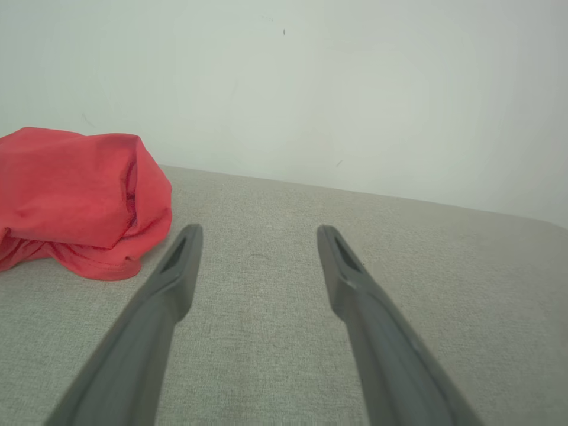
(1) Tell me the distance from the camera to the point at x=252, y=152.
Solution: 0.662 metres
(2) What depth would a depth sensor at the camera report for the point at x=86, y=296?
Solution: 0.215 metres
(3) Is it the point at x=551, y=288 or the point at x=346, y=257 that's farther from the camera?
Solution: The point at x=551, y=288
